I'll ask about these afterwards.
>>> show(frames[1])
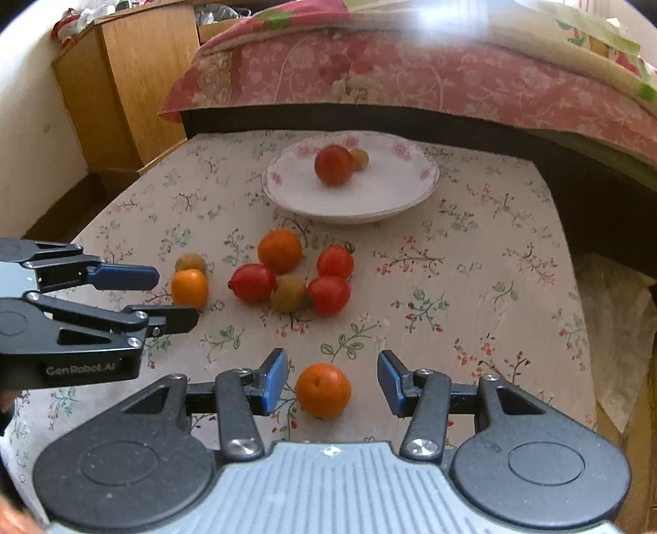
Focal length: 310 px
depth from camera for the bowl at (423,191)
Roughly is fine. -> 266 millimetres
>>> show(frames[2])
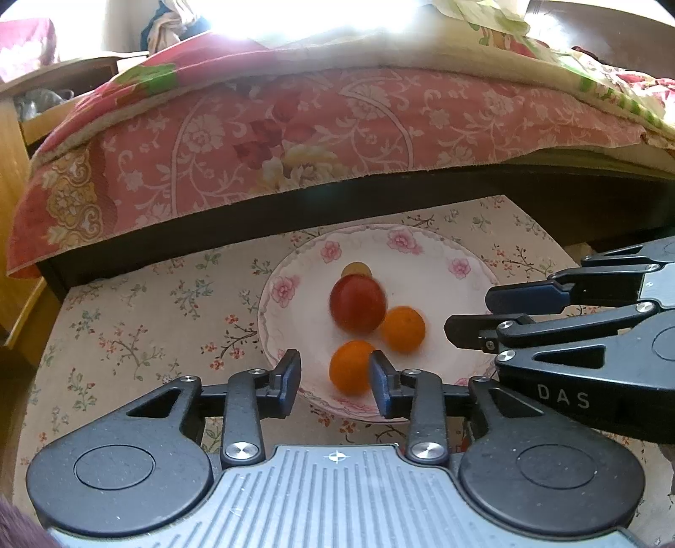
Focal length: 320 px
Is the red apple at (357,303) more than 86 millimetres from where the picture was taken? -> yes
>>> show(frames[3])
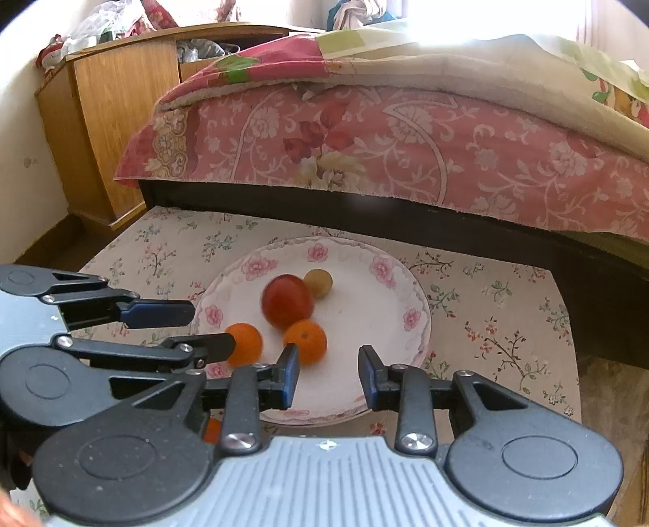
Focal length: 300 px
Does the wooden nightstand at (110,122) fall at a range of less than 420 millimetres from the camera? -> no
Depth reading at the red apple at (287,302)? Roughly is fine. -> 223 millimetres
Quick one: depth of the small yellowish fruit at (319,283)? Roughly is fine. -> 255 millimetres
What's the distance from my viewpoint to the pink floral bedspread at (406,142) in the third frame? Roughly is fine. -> 265 millimetres
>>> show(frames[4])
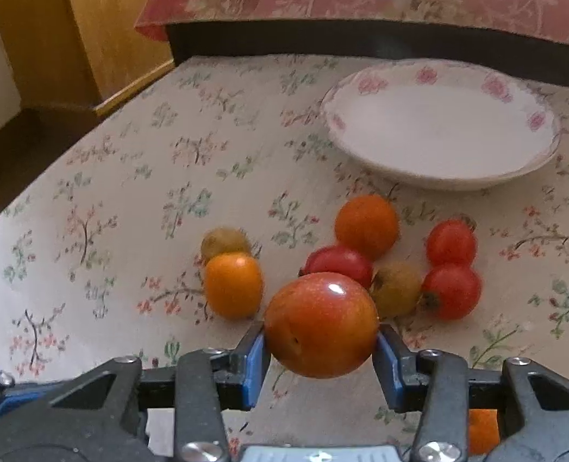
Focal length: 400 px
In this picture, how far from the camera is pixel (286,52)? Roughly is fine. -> 456 millimetres
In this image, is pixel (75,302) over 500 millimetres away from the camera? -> no
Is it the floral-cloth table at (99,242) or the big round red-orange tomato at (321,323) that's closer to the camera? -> the big round red-orange tomato
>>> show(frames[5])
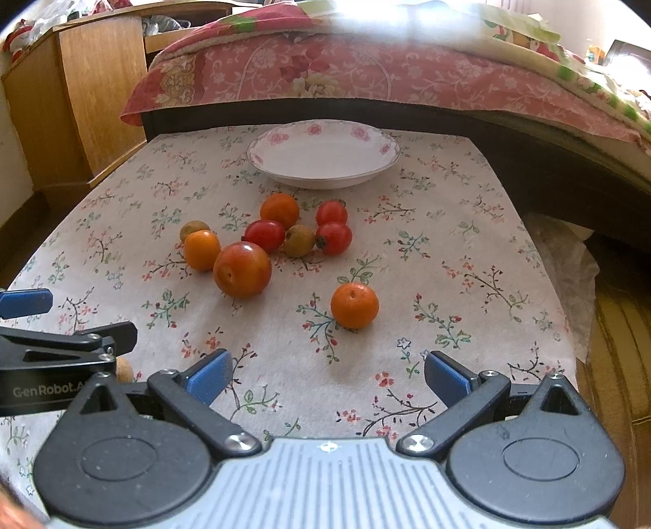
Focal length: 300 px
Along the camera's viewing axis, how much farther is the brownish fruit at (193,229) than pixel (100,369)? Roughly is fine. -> 167 millimetres
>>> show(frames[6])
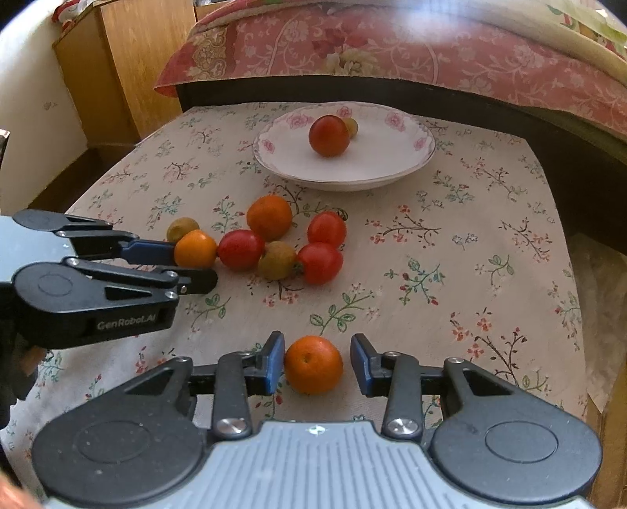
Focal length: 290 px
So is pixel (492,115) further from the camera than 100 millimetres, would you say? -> yes
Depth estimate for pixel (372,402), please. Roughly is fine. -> 150 millimetres
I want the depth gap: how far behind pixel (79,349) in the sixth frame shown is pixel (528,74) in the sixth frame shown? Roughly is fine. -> 49 millimetres
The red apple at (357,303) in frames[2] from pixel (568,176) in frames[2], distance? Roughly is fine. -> 414 millimetres
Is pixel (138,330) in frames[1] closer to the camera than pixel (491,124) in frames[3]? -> yes
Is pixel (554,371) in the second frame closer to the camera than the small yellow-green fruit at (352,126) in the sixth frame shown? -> yes
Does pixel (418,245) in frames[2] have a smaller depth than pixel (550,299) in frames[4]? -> no
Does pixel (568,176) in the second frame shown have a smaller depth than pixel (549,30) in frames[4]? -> no
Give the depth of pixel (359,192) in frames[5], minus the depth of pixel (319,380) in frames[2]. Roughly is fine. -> 128 millimetres
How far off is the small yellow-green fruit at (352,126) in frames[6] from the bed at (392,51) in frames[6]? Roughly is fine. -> 142 millimetres
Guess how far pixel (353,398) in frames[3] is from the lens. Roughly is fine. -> 183 millimetres
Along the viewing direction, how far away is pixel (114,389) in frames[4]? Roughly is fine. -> 75 millimetres
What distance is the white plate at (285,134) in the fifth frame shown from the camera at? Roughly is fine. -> 382 millimetres
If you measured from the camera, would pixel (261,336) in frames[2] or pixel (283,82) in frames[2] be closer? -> pixel (261,336) in frames[2]
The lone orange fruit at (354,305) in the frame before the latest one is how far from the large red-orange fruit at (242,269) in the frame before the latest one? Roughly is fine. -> 80 millimetres
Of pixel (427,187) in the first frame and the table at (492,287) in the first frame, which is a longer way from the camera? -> pixel (427,187) in the first frame
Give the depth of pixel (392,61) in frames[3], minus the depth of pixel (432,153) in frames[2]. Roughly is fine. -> -83 millimetres
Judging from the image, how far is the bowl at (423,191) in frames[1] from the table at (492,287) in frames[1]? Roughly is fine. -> 109 millimetres
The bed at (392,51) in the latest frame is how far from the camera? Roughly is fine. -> 294 millimetres
